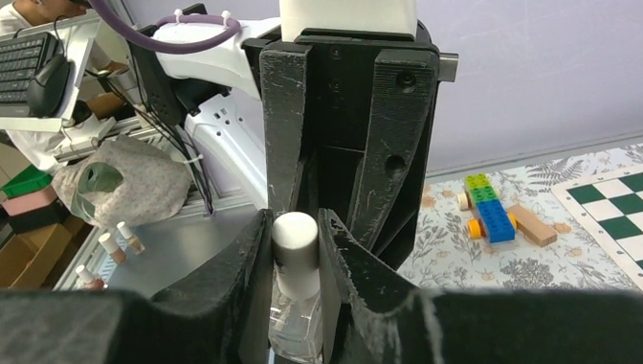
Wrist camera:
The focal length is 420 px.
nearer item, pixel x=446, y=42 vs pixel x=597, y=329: pixel x=597, y=329
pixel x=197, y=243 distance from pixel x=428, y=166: 46.6 centimetres
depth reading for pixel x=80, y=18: 62.6 centimetres
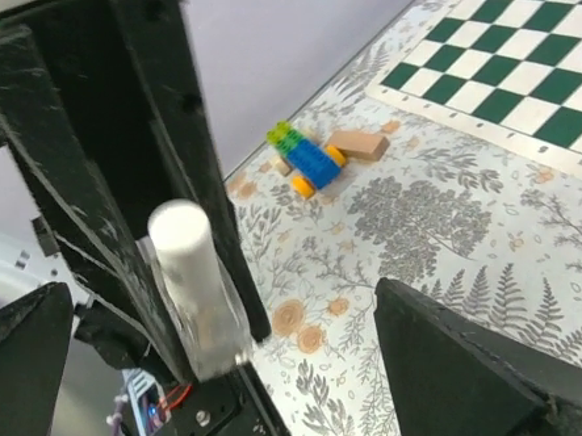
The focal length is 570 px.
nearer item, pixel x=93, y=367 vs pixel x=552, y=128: pixel x=552, y=128
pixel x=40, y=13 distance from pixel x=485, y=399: 16.6 centimetres
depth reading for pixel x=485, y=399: 8.9 centimetres
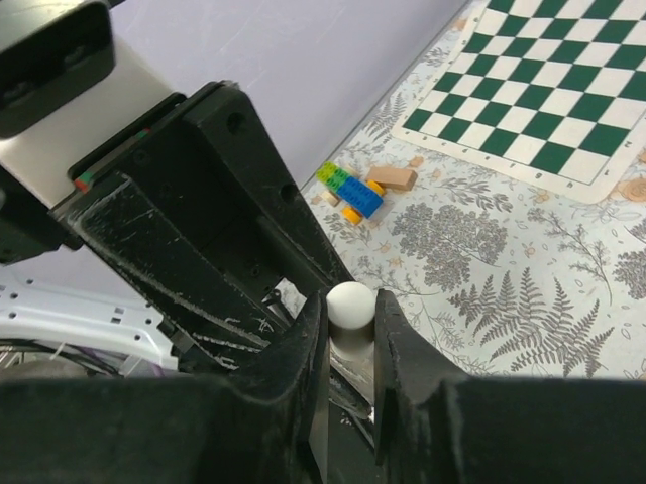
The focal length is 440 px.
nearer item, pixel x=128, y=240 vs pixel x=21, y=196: pixel x=128, y=240
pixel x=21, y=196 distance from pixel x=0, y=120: 13.5 centimetres
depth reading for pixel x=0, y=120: 12.2 centimetres
